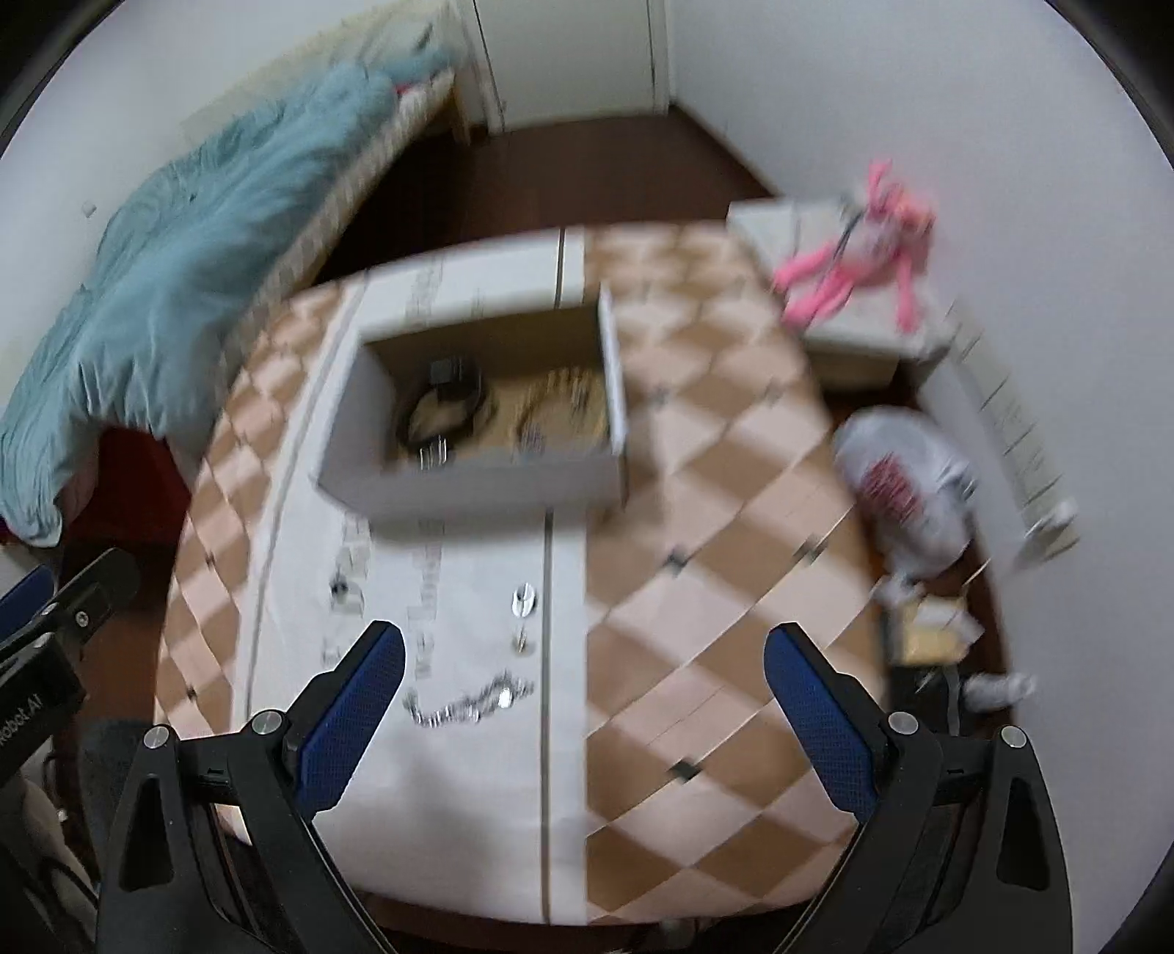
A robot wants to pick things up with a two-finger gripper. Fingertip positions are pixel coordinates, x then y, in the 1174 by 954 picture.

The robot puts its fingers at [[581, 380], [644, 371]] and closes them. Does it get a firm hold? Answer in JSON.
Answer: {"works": true}

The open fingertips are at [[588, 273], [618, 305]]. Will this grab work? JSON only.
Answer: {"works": false, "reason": "misses"}

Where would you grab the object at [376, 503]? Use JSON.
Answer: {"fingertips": [[536, 449], [567, 524]]}

